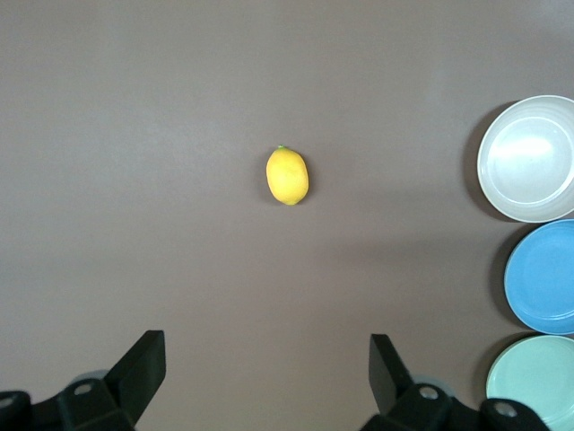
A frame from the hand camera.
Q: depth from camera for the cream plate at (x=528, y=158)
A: About 55.8cm.
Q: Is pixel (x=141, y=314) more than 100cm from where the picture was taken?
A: No.
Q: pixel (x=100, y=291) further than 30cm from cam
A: Yes.
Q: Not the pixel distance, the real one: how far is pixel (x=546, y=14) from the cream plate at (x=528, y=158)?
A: About 21.9cm.
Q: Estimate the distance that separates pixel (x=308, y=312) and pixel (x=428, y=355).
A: About 22.9cm.
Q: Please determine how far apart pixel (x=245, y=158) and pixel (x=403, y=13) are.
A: About 33.4cm.
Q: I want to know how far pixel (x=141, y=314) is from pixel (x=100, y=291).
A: About 8.2cm.
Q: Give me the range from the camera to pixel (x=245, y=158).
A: About 57.0cm.
